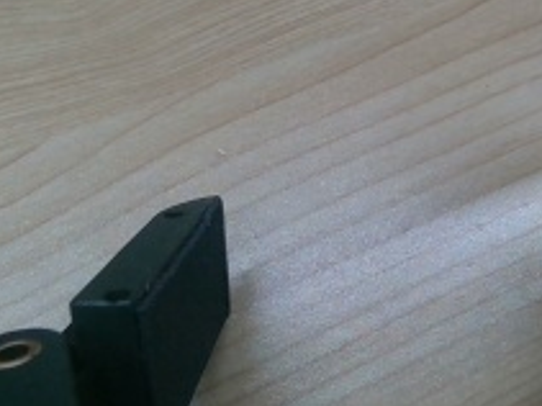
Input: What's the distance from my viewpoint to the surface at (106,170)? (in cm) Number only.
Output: 13.0
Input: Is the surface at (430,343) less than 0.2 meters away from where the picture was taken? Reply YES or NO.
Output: YES
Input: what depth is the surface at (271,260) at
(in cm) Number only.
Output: 11.4
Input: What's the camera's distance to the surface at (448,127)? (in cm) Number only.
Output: 12.4
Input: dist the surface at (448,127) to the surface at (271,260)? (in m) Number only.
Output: 0.051
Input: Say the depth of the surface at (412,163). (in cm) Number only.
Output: 12.1
